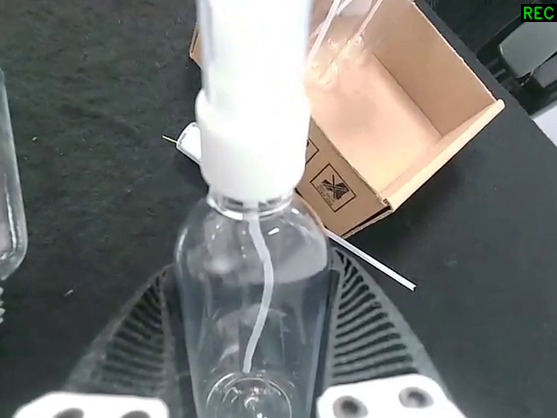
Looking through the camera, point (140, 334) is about 9.4 centimeters away.
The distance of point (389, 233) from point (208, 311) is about 18.4 centimeters.
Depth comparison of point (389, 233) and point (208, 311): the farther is point (389, 233).
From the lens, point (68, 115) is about 21.3 centimeters away.
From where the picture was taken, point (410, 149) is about 30.2 centimeters away.
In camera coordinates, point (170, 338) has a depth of 9.6 centimeters.
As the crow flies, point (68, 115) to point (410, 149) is 22.2 centimeters.
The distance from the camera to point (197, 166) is 23.0 centimeters.
